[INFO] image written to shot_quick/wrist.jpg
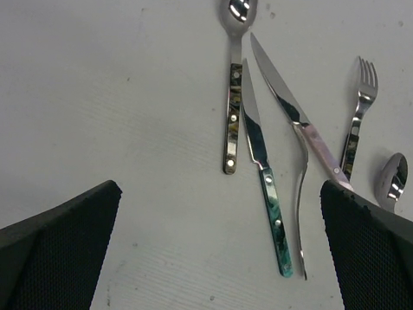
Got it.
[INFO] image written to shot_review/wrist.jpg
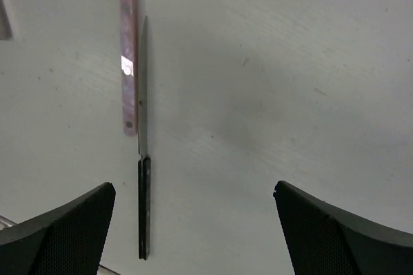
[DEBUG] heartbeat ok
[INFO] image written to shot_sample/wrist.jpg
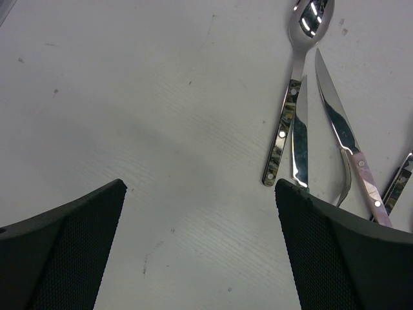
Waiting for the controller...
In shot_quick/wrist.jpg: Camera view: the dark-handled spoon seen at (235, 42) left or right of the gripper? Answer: right
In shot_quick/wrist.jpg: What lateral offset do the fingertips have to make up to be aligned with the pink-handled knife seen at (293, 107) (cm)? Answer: 7.6 to the right
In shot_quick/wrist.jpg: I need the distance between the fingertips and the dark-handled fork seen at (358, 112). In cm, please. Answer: 29.2
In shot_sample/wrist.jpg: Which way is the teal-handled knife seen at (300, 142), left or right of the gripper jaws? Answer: right
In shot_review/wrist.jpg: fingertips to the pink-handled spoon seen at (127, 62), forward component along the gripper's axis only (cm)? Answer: 11.4
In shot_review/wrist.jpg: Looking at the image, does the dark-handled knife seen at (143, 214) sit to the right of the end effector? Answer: no
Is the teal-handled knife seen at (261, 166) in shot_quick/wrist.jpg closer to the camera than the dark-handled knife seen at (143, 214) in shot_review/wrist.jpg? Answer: no
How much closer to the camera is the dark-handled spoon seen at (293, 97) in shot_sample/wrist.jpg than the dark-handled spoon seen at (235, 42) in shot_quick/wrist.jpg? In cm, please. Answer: 10.1
